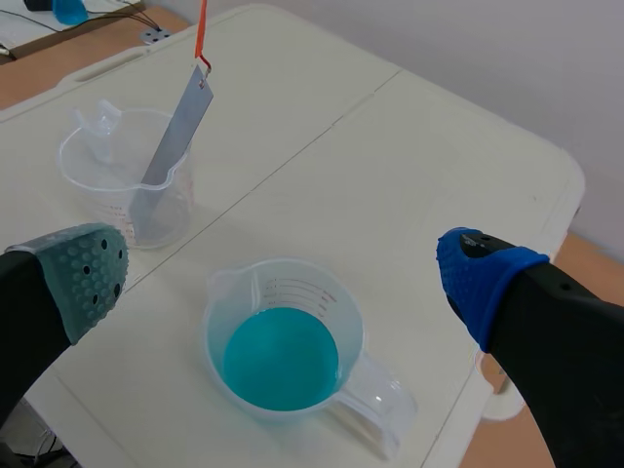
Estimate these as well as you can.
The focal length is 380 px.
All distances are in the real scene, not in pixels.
Euclidean distance the spot at pixel (523, 282) to the spot at pixel (374, 336):
245 millimetres
the spot at pixel (209, 379) observed depth:
282 millimetres
the spot at pixel (373, 36) to the spot at pixel (595, 132) straight line:
394 millimetres
range to the spot at pixel (595, 132):
566 millimetres
distance from camera to the spot at pixel (373, 36):
685 millimetres
the spot at pixel (523, 282) distance from viewpoint:
83 millimetres
